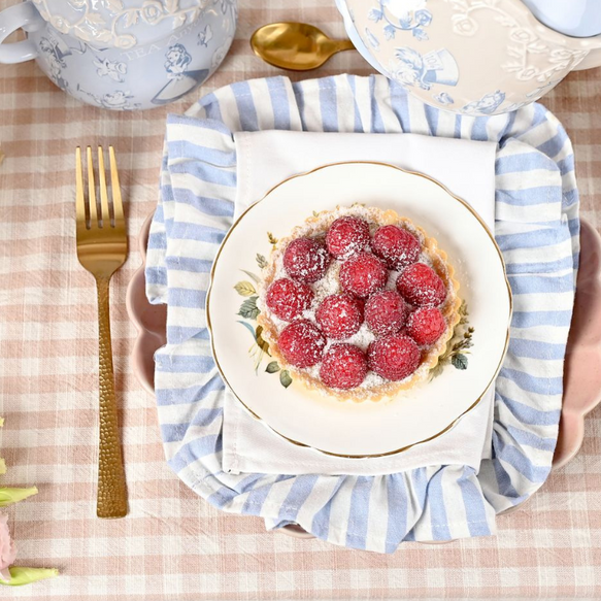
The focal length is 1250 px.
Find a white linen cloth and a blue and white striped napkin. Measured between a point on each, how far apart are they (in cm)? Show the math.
White linen cloth: at (303, 158), depth ≈ 71.6 cm
Blue and white striped napkin: at (530, 332), depth ≈ 69.8 cm
Difference in the image plane ≈ 16.1 cm
Depth difference = 71.6 − 69.8 = 1.8 cm
Distance = √(difference in the image plane² + depth difference²) = √(16.1² + 1.8²) = 16.2 cm
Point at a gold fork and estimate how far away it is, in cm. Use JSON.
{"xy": [103, 265], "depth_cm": 71.0}
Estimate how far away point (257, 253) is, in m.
0.693
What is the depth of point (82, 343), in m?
0.708
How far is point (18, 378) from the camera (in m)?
0.701
